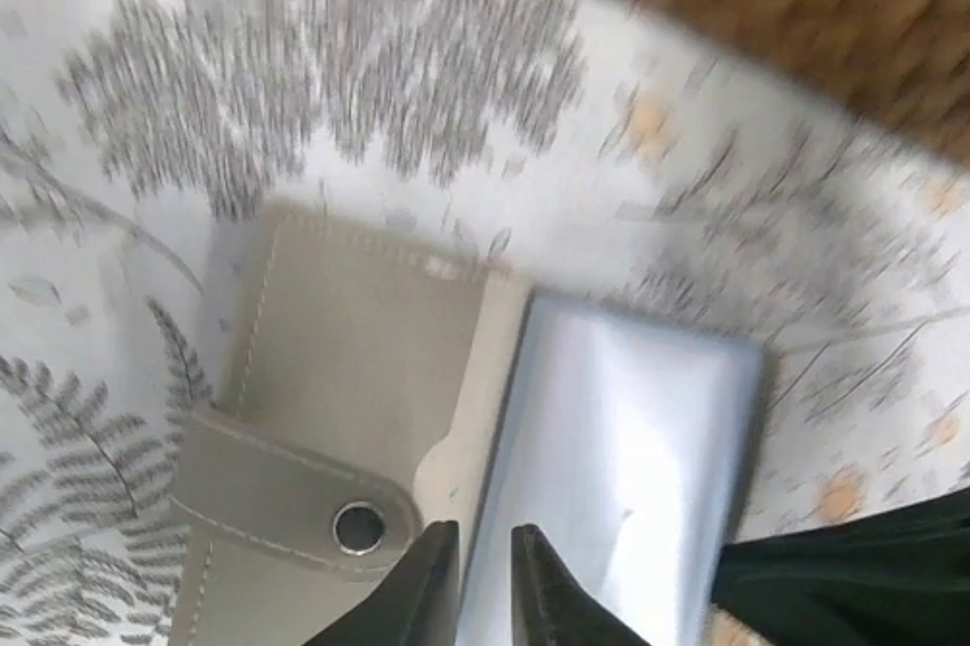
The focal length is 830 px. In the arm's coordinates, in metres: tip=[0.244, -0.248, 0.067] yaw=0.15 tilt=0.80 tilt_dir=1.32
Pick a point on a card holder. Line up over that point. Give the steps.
Card holder: at (338, 450)
Spot straight below the gripper: (399, 478)
Offset right in the image ≈ -0.014 m
Offset up in the image ≈ 0.007 m
Image right, in the arm's axes = (cos(yaw), sin(yaw)) = (cos(0.15), sin(0.15)) = (0.989, 0.149)
Image up, in the arm's axes = (-sin(yaw), cos(yaw)) = (-0.149, 0.989)
Move = offset right × image right + offset up × image up = -0.014 × (0.989, 0.149) + 0.007 × (-0.149, 0.989) = (-0.015, 0.005) m
New position = tip + move = (0.244, -0.248) + (-0.015, 0.005) = (0.229, -0.243) m
Distance to move = √((-0.015)² + 0.005²) = 0.016 m
Lined up to begin with (within 0.02 m)? 0.016 < 0.02, so yes
